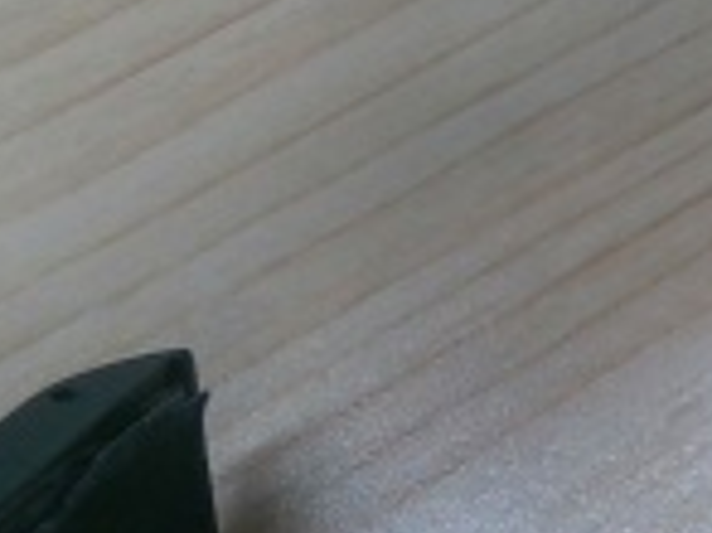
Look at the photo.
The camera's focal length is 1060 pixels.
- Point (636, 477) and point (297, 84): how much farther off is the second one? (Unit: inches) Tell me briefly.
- 1.3 inches, approximately.
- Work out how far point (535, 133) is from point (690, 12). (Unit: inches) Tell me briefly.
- Close to 1.0 inches.
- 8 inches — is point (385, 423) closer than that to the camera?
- Yes
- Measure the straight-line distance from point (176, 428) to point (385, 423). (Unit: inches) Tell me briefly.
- ~1.1 inches
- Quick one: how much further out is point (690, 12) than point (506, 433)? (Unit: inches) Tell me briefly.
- Looks like 0.8 inches.
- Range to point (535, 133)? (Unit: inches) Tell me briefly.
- Somewhere near 4.7 inches.
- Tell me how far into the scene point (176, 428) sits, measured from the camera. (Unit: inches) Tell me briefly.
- Maybe 3.3 inches.
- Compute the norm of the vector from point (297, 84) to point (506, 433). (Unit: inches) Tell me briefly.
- Roughly 2.0 inches in a straight line.
